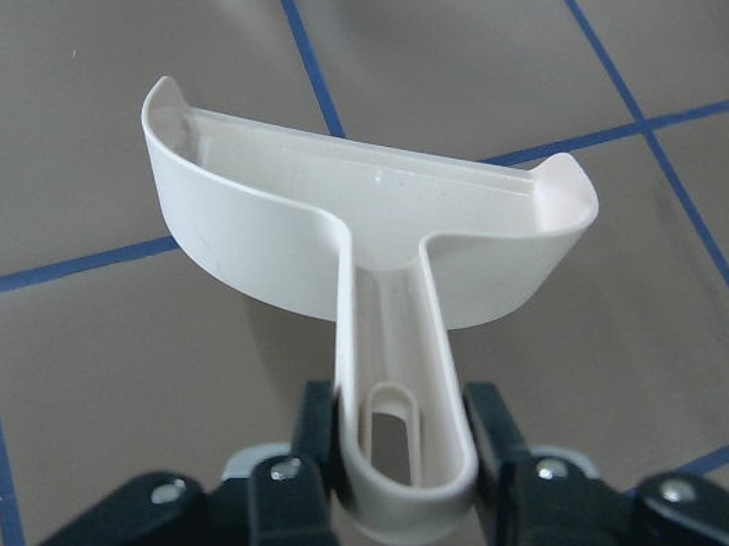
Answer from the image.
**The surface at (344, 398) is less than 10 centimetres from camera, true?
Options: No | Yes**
No

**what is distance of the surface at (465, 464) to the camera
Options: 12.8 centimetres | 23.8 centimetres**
12.8 centimetres

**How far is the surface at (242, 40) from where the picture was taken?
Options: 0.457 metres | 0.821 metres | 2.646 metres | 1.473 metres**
0.457 metres

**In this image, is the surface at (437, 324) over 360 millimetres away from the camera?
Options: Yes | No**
No

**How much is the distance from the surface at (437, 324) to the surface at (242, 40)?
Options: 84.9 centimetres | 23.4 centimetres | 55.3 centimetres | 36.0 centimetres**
36.0 centimetres

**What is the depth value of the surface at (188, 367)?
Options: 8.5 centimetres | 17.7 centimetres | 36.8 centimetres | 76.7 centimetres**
36.8 centimetres

